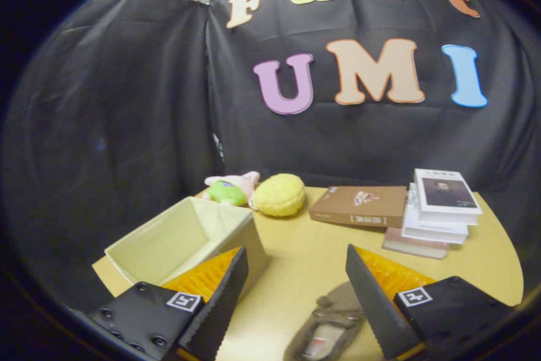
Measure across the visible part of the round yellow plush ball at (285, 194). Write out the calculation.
Physical size: about 15.4 cm
Edges: (253, 194), (305, 194)
Size in the image = 305 - 253 = 52 px
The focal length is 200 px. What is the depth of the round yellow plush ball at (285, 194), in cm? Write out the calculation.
Depth = focal length * physical size / size in the image = 200 * 15.4 / 52 = 59.2 cm
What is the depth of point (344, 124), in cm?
79.3
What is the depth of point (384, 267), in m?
0.106
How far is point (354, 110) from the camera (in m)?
0.752
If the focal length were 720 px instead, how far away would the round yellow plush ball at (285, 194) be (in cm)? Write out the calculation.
Depth = focal length * physical size / size in the image = 720 * 15.4 / 52 = 213.2 cm
